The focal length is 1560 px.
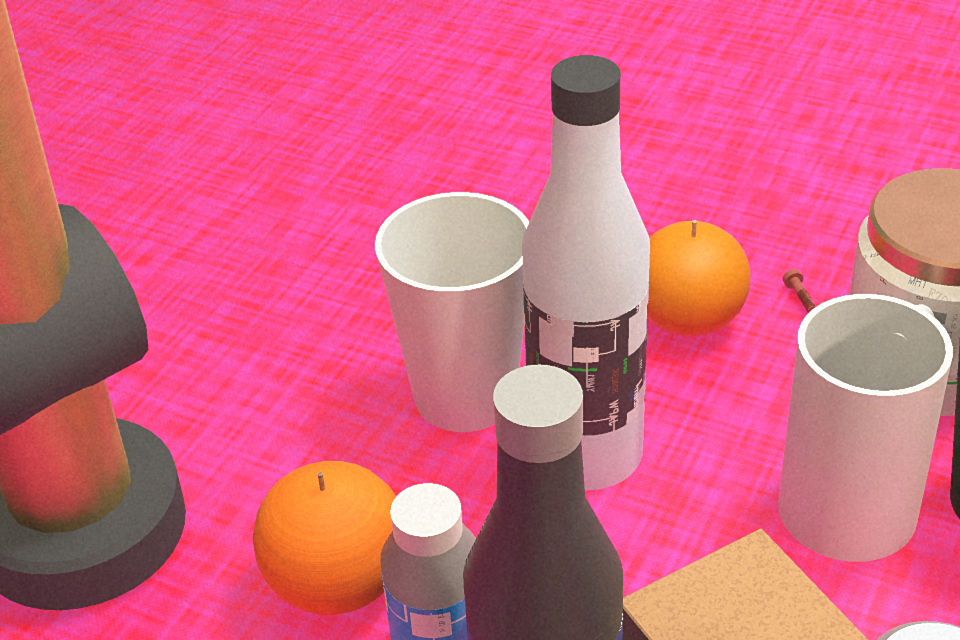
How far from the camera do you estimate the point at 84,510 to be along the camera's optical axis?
743mm

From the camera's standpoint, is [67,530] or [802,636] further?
[67,530]

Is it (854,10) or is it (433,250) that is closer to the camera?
(433,250)

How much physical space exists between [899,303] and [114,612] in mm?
402

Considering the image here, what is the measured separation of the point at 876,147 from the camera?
1.012 meters

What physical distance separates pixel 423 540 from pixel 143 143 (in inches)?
19.54

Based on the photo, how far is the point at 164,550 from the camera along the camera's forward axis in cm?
76.6

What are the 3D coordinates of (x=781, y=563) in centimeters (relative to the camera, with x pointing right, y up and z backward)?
(12.6, -10.2, -65.1)

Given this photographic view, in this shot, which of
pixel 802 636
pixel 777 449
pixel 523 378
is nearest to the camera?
pixel 523 378

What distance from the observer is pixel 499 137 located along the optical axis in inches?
40.92

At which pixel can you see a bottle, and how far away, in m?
[541,524], 0.541 m

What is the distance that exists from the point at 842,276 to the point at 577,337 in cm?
25.3

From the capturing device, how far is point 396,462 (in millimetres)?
820

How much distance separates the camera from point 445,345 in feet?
2.570

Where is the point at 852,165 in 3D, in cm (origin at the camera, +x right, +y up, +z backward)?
(23.9, 9.9, -99.8)

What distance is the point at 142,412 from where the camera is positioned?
2.810 feet

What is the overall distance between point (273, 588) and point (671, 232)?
0.299 m

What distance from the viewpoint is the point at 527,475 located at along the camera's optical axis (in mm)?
527
